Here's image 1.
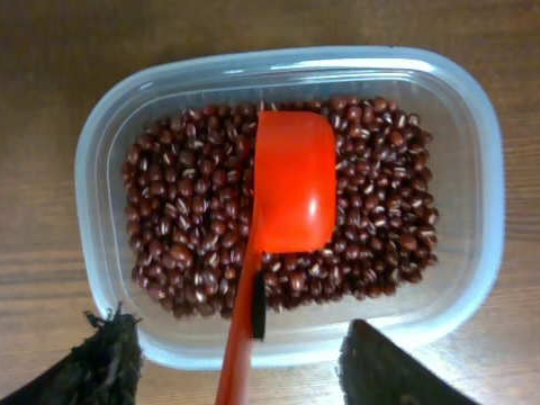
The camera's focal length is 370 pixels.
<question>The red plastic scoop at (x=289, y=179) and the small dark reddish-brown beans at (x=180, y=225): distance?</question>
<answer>approx. 50 millimetres</answer>
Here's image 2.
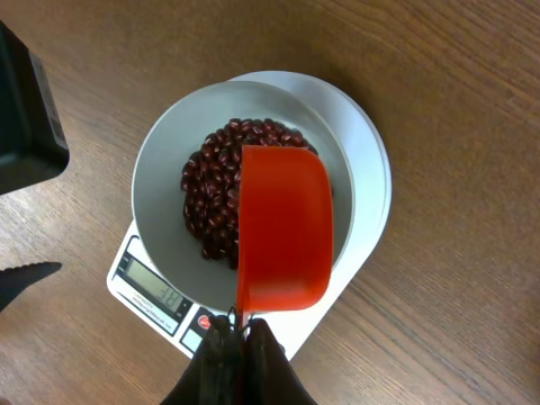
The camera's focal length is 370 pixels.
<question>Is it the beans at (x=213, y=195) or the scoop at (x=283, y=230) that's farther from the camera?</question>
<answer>the beans</answer>
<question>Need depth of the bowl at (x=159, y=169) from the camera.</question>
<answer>approx. 211 millimetres</answer>
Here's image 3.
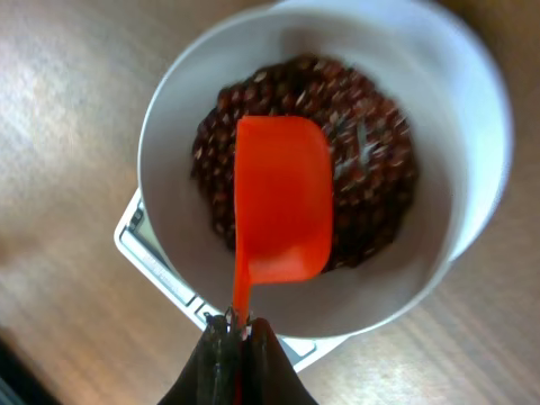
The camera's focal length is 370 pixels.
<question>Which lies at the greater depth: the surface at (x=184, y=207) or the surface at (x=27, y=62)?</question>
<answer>the surface at (x=27, y=62)</answer>
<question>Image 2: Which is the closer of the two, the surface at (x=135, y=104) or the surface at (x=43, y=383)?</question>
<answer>the surface at (x=135, y=104)</answer>
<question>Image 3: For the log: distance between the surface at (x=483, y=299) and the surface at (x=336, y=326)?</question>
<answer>approx. 109 millimetres</answer>
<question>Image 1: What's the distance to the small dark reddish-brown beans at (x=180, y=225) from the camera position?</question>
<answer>approx. 152 millimetres</answer>
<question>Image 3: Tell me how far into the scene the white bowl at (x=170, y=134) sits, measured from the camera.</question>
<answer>approx. 152 millimetres</answer>
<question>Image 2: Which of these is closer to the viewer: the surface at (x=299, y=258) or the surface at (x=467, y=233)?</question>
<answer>the surface at (x=299, y=258)</answer>
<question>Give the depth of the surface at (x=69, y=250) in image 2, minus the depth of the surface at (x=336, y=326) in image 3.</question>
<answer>174 millimetres</answer>
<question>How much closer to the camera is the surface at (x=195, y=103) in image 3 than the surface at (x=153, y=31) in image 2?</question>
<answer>123 millimetres</answer>
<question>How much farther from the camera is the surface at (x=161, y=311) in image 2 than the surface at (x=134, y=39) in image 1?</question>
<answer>84 millimetres</answer>
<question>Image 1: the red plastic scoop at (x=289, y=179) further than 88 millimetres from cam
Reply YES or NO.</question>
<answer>YES</answer>
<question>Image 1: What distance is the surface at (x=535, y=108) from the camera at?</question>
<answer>approx. 225 millimetres</answer>
